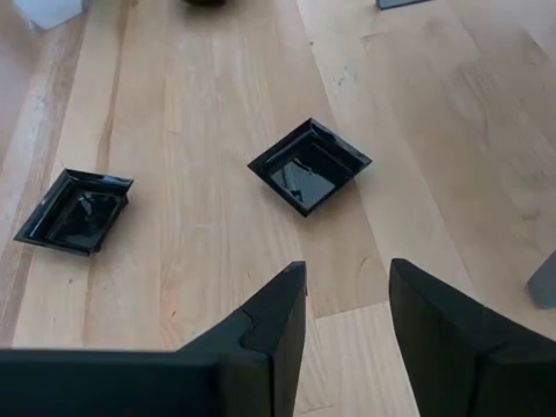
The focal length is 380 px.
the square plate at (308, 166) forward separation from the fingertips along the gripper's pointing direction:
17.1 cm.
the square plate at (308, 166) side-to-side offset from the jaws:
1.1 cm to the left.
